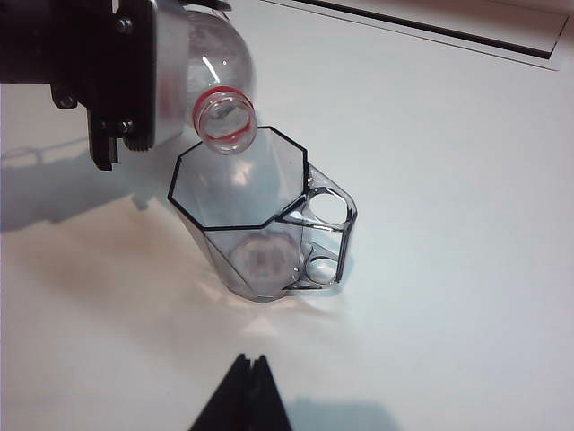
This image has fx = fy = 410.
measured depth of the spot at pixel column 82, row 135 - 414 millimeters
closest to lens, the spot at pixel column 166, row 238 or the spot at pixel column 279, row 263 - The spot at pixel column 279, row 263
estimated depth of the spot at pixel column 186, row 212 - 215 millimeters
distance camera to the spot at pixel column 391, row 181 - 346 millimeters
